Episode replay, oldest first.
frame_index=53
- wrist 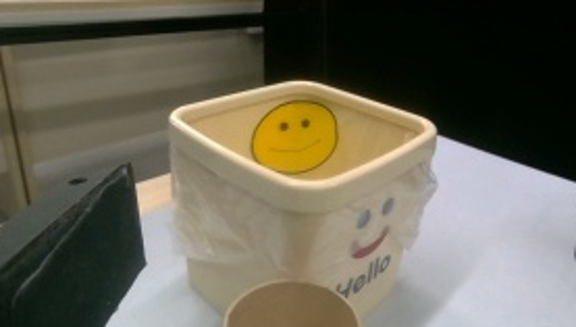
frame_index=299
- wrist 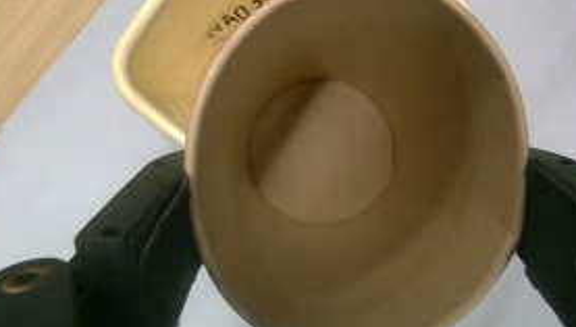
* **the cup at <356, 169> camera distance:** 14.1 cm.
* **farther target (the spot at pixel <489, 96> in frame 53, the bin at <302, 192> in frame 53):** The spot at pixel <489, 96> in frame 53.
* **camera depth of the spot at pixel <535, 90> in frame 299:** 38.6 cm.
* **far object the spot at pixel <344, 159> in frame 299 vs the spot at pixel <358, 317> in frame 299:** The spot at pixel <344, 159> in frame 299.
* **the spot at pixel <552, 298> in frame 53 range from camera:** 38.3 cm.
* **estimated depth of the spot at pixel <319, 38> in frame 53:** 146.6 cm.
